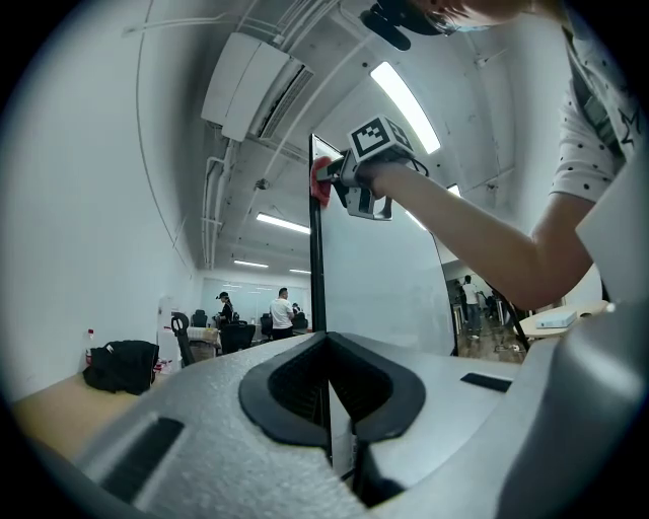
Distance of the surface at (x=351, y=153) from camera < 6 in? no
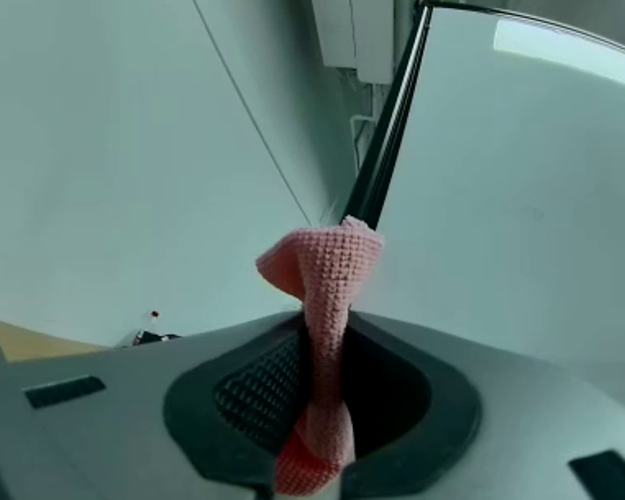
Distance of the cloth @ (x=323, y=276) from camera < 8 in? yes
